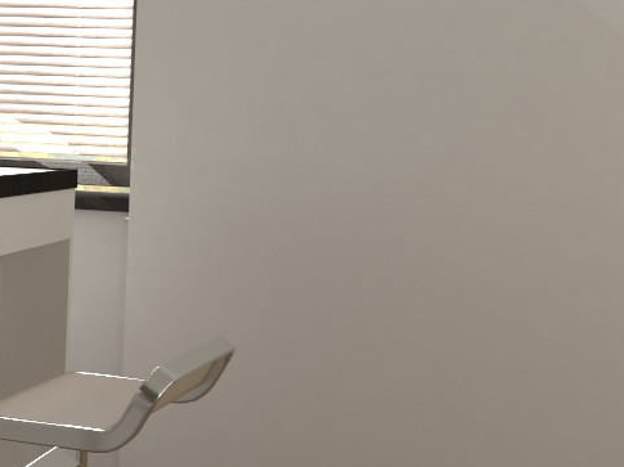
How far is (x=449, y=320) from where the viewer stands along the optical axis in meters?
3.58

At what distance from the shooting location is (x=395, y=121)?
3.56 metres

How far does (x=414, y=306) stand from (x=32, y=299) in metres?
1.17

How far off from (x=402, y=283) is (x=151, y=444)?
3.23ft

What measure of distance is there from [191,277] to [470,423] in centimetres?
98

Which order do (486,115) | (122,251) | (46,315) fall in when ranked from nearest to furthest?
1. (46,315)
2. (486,115)
3. (122,251)

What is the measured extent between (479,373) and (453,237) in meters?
0.42

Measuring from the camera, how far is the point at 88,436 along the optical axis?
6.60 feet

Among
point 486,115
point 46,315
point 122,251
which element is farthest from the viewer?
point 122,251

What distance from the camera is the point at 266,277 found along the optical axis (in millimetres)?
3669

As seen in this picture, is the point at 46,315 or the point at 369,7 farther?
the point at 369,7

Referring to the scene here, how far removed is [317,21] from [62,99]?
3.48 feet

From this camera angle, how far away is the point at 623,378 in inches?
138

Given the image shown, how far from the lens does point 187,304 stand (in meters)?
3.72

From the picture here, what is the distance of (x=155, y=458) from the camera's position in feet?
12.4

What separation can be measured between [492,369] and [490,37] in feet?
3.33

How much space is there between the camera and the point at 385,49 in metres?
3.54

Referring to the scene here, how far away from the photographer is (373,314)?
143 inches

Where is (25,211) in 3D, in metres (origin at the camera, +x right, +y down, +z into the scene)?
(-0.73, -0.05, 2.88)

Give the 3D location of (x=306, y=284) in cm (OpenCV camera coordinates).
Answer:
(-2, 16, 365)

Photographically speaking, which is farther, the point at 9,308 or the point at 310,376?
the point at 310,376

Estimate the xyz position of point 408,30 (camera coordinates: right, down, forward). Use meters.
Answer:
(0.30, -0.63, 3.53)

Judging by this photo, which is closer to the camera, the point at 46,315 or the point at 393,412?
the point at 46,315
